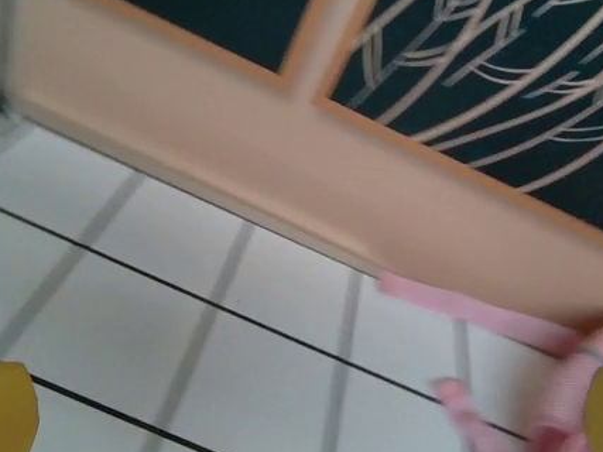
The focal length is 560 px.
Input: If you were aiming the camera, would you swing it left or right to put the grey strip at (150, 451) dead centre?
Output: left
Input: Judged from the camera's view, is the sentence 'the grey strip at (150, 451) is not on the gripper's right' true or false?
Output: true
